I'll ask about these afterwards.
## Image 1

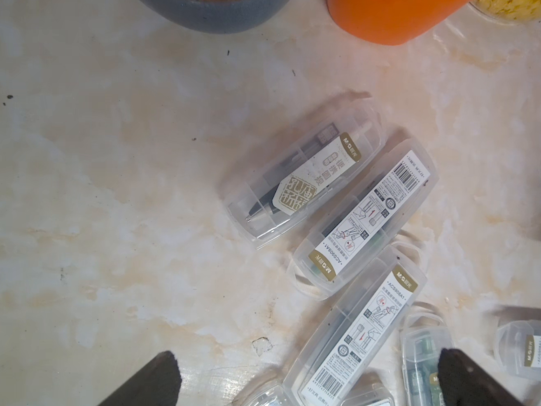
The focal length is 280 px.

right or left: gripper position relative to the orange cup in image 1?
left
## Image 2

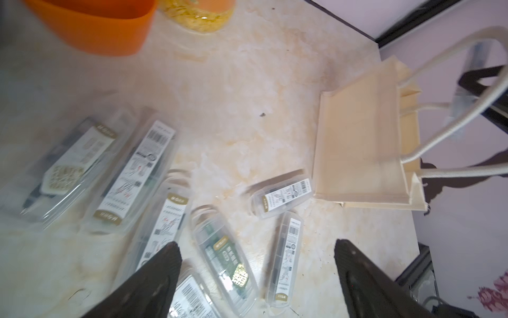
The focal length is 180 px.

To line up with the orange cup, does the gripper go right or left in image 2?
left
